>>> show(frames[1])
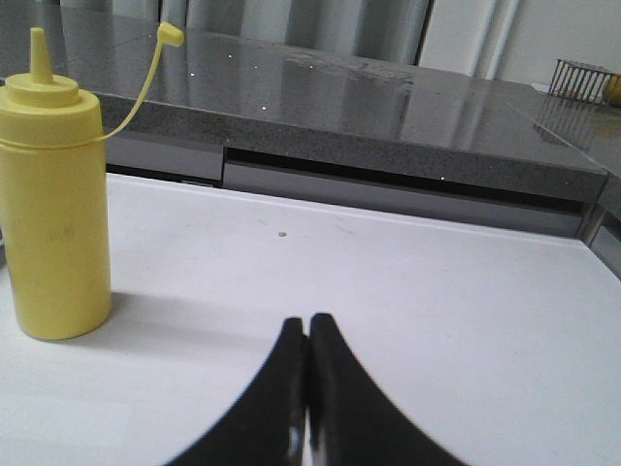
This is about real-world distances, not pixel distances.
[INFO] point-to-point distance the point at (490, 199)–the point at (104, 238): 47 cm
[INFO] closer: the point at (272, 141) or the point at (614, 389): The point at (614, 389)
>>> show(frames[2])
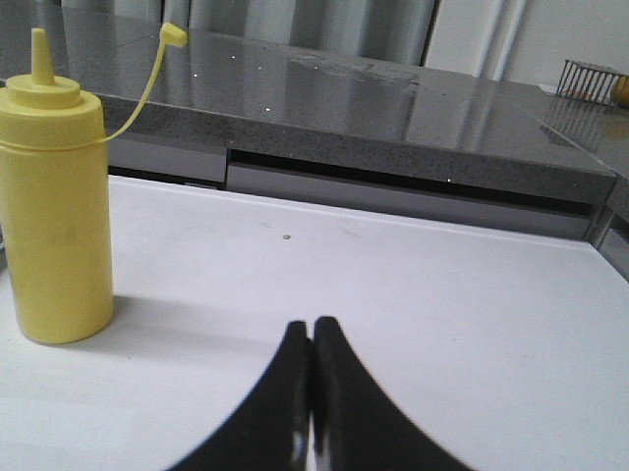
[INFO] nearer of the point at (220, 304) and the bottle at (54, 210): The bottle at (54, 210)
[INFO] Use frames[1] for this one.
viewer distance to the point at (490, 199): 61 cm
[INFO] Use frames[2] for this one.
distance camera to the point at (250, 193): 60 cm
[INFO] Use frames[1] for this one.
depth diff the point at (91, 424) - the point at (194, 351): -6 cm
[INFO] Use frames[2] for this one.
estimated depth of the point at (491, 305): 46 cm
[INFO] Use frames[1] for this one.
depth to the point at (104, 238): 33 cm
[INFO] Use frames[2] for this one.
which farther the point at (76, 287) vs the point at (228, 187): The point at (228, 187)
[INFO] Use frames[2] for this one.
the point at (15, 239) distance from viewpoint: 29 cm
